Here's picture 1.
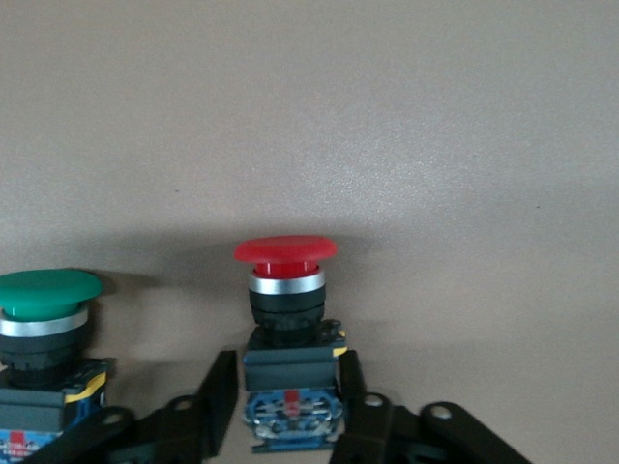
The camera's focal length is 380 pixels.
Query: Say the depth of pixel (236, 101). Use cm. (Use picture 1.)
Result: 15.8 centimetres
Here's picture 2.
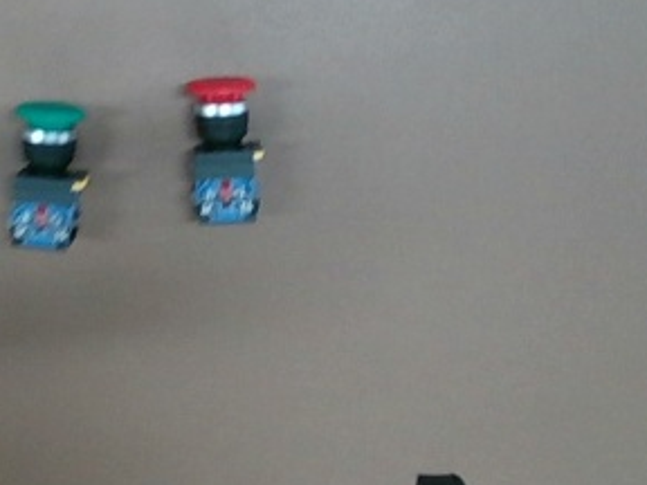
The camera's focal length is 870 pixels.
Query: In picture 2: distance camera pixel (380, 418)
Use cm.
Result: 54.2 centimetres
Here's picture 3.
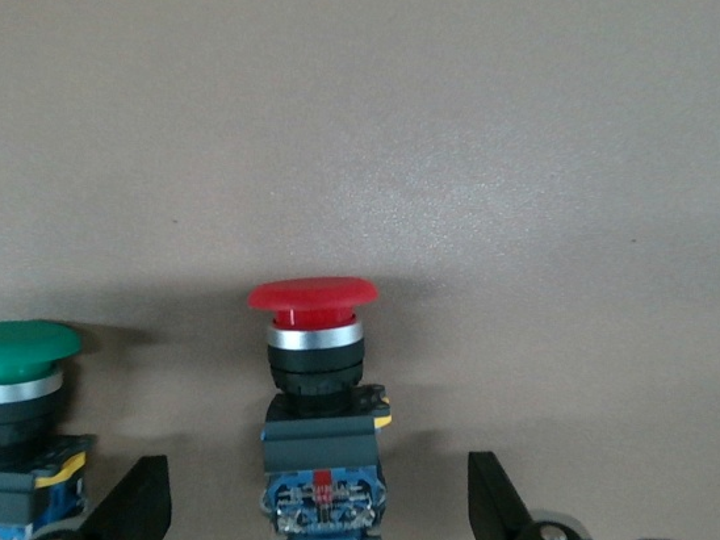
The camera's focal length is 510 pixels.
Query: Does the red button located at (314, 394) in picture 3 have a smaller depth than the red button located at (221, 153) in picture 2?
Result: yes
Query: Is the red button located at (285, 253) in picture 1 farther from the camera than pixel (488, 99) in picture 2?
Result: no
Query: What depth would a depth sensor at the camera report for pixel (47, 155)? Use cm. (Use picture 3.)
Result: 16.8 centimetres
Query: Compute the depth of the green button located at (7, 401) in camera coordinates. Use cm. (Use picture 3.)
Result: 14.6 centimetres
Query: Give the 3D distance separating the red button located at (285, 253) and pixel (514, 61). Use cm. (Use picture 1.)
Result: 12.8 centimetres
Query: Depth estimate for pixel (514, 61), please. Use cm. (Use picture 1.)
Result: 16.0 centimetres
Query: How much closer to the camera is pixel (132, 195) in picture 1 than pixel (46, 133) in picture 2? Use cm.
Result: 29.3 centimetres
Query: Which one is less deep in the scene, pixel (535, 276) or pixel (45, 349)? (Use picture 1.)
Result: pixel (45, 349)
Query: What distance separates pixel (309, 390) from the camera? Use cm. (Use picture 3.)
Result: 15.4 centimetres
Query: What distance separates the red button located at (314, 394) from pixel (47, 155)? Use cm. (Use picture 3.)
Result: 11.9 centimetres
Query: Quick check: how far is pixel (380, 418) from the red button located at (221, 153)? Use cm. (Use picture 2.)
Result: 19.2 centimetres
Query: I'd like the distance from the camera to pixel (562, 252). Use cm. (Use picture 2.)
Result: 53.2 centimetres
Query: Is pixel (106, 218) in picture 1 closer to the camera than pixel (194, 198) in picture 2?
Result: yes
